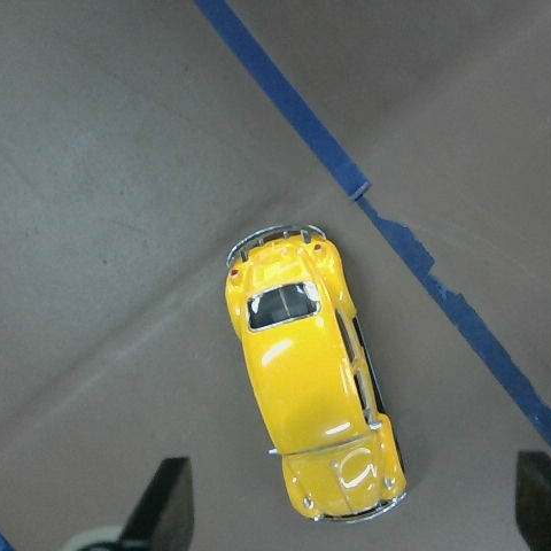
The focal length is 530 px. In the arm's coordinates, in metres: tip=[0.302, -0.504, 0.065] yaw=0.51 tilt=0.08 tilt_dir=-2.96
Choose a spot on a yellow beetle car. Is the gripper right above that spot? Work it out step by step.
Yellow beetle car: pixel (289, 301)
Going straight down, the gripper lands at: (350, 429)
Gap right in the image ≈ -0.021 m
Gap up in the image ≈ 0.046 m
Image right, in the arm's axes = (cos(yaw), sin(yaw)) = (cos(0.51), sin(0.51)) = (0.873, 0.488)
Image up, in the arm's axes = (-sin(yaw), cos(yaw)) = (-0.488, 0.873)
Move = gap right × image right + gap up × image up = -0.021 × (0.873, 0.488) + 0.046 × (-0.488, 0.873) = (-0.041, 0.030) m
New position = tip + move = (0.302, -0.504) + (-0.041, 0.030) = (0.261, -0.474) m
Length of the move = √((-0.041)² + 0.030²) = 0.051 m
Lined up (within 0.02 m)? 0.051 ≥ 0.02, so no
